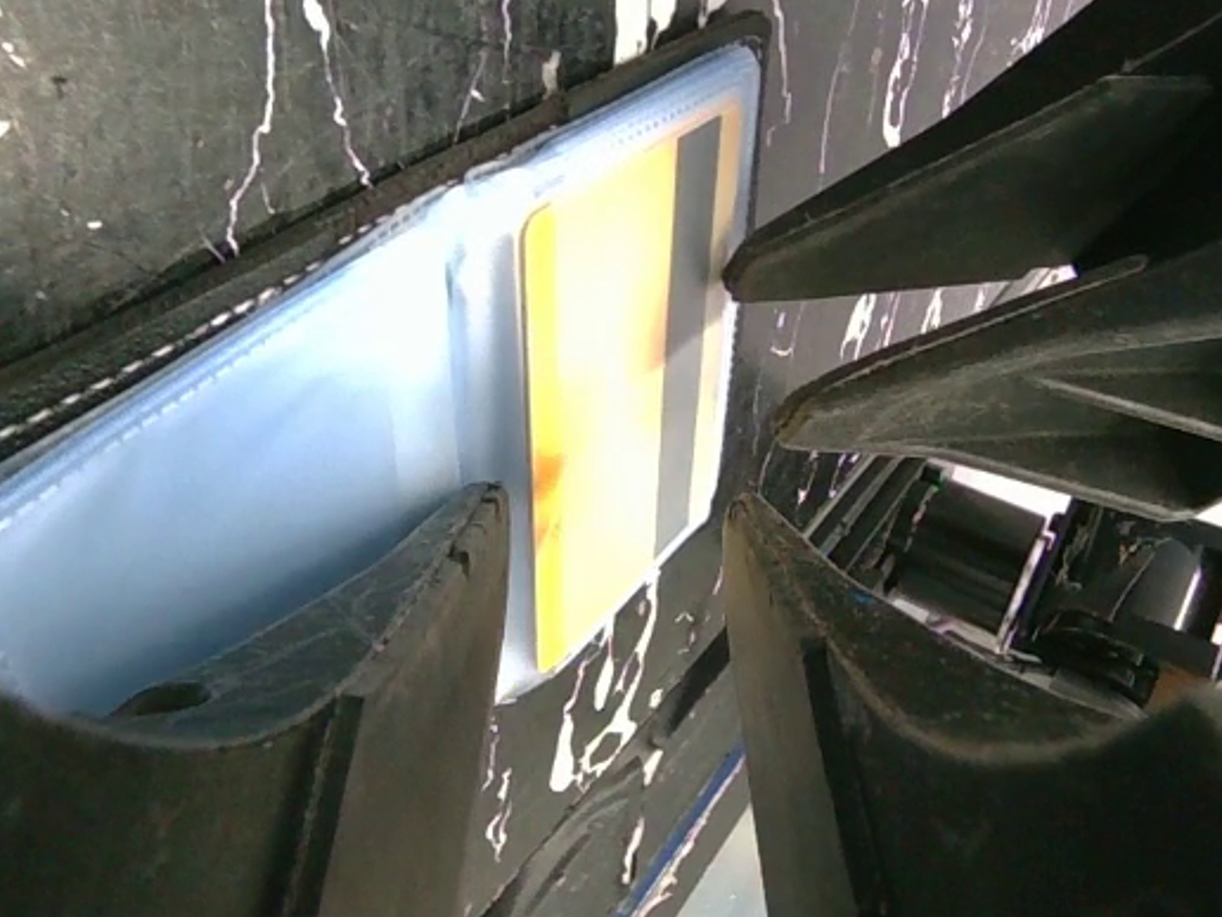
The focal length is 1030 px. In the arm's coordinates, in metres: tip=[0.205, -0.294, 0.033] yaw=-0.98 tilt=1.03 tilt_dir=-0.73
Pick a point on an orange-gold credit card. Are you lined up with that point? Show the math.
Orange-gold credit card: at (626, 240)
Going straight down, the gripper lands at: (550, 482)
Offset right in the picture ~ 0.022 m
Offset up in the picture ~ 0.030 m
Picture right, in the arm's axes = (cos(yaw), sin(yaw)) = (cos(-0.98), sin(-0.98)) = (0.557, -0.830)
Picture up, in the arm's axes = (-sin(yaw), cos(yaw)) = (0.830, 0.557)
Move = offset right * picture right + offset up * picture up = 0.022 * (0.557, -0.830) + 0.030 * (0.830, 0.557) = (0.037, -0.002) m
New position = tip + move = (0.205, -0.294) + (0.037, -0.002) = (0.242, -0.296) m
Length of the move = sqrt(0.037**2 + (-0.002)**2) = 0.037 m
Lined up (within 0.02 m)? 0.037 >= 0.02, so no
